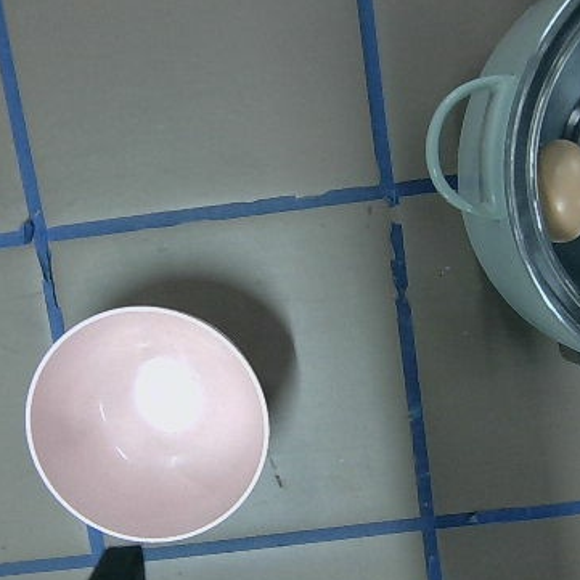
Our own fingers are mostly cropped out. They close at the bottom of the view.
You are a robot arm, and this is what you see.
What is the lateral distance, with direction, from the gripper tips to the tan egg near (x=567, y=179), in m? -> 0.131 m right
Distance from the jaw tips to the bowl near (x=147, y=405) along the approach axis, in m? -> about 0.352 m
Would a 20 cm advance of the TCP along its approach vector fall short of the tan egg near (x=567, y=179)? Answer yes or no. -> yes
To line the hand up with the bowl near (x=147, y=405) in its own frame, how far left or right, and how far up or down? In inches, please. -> 5.0 in left / 2.3 in down
